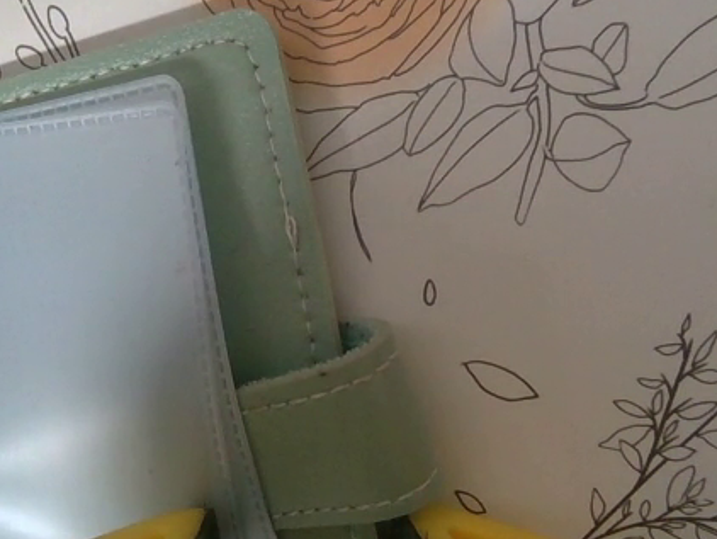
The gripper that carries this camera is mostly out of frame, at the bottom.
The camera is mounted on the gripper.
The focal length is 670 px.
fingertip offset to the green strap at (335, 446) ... right by 0.004 metres / up by 0.017 metres / back by 0.001 metres
